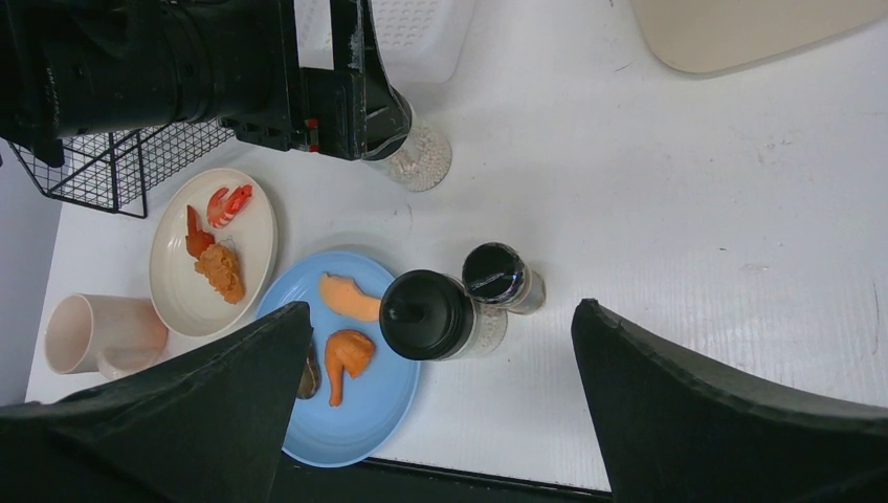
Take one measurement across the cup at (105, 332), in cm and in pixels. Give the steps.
Actual size ≈ 9.3 cm
Edges: (102, 375), (109, 295)
Apparent size = sqrt((109 - 102)^2 + (375 - 295)^2) = 80 px
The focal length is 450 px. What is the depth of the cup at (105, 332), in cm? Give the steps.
Depth = focal length * actual size / apparent size = 450 * 9.3 / 80 = 52.3 cm
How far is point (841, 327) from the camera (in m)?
0.30
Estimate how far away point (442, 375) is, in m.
0.41
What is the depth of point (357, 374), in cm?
42.6
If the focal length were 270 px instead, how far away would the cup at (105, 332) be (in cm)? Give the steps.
Depth = focal length * actual size / apparent size = 270 * 9.3 / 80 = 31.4 cm
